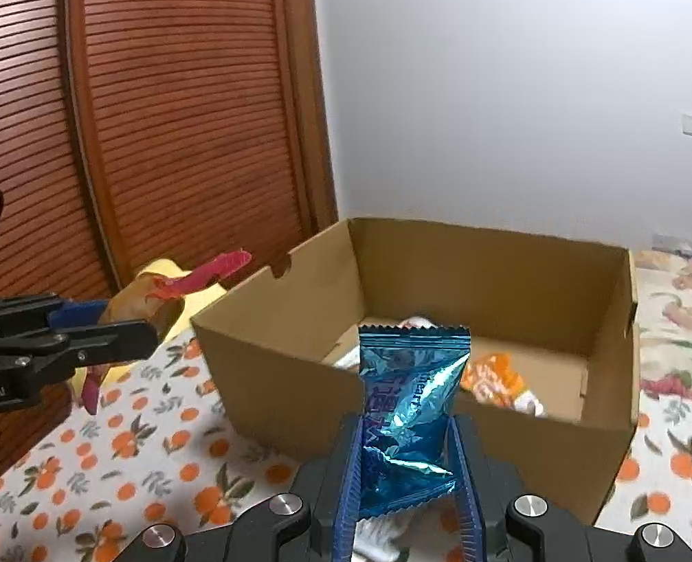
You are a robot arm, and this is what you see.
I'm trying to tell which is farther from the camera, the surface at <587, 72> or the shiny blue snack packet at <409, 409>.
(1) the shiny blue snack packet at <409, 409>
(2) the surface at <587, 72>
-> (2)
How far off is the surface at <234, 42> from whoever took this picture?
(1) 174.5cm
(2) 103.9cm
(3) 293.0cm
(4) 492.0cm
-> (2)
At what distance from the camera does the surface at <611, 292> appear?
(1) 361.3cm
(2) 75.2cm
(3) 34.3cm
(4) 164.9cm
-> (3)
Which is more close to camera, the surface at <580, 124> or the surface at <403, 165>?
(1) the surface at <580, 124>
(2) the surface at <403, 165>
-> (1)
